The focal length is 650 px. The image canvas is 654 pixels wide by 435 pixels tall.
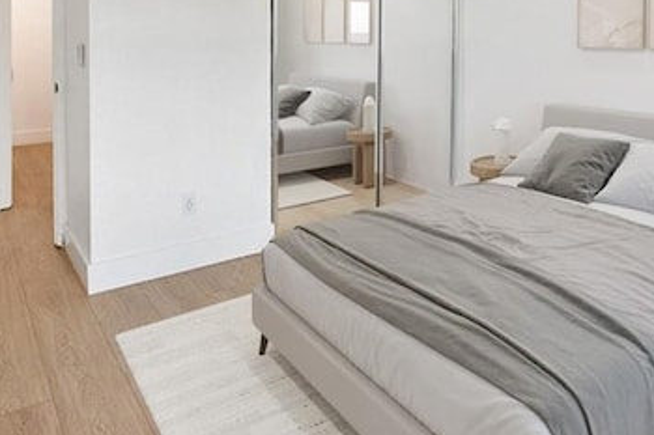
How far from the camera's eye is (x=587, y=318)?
1.78 metres

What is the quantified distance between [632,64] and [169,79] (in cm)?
256

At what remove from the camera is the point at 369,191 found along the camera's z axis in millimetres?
4705

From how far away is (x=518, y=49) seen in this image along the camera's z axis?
13.5ft

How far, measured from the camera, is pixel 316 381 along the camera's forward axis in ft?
7.46

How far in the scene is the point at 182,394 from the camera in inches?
101

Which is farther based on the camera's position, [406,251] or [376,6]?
[376,6]

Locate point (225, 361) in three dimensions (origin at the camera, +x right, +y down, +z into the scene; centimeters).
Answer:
(-40, 58, 279)

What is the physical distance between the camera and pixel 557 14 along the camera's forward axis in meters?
3.77

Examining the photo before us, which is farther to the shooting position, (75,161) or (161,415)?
(75,161)

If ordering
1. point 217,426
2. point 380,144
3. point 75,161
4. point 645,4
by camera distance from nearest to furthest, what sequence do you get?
point 217,426 < point 645,4 < point 75,161 < point 380,144

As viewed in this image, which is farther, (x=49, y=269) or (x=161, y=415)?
(x=49, y=269)

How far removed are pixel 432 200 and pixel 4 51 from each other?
12.0ft

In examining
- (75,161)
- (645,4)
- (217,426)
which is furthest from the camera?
(75,161)

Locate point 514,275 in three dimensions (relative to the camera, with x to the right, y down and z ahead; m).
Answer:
(0.62, 0.19, 2.09)

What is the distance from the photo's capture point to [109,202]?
352cm

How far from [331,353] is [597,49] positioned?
251 centimetres

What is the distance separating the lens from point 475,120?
461cm

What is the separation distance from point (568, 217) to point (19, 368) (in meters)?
2.34

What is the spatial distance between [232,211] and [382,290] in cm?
196

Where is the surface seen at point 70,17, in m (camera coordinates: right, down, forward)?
(-1.46, -1.16, 3.79)

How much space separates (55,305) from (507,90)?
9.80ft

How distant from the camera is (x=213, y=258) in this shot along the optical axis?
12.8 ft
